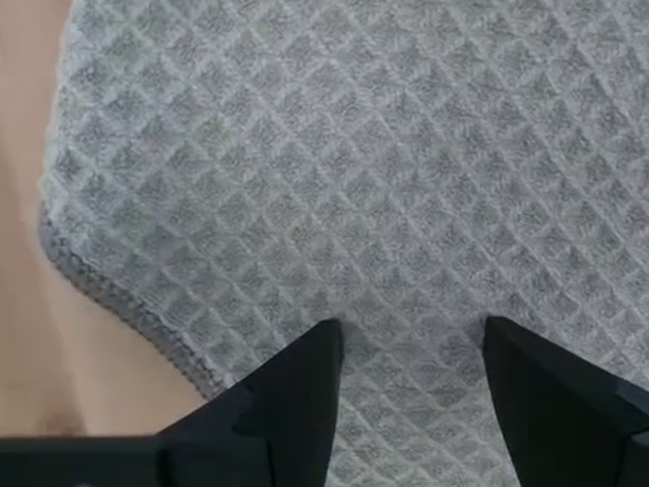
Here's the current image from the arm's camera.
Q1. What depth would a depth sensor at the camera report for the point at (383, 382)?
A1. 107 mm

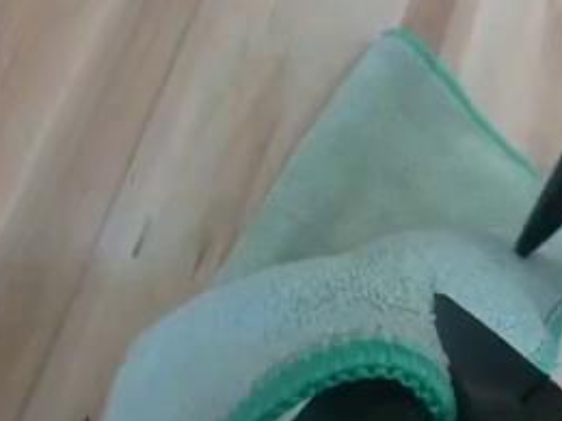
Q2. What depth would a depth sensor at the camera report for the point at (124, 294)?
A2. 291 mm

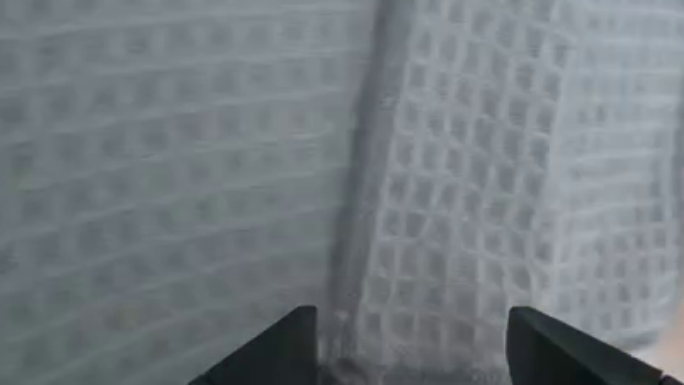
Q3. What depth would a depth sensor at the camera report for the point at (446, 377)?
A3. 135 mm

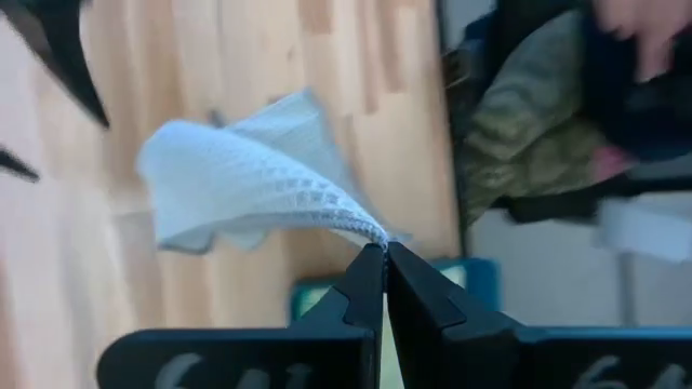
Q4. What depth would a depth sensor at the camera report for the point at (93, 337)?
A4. 351 mm

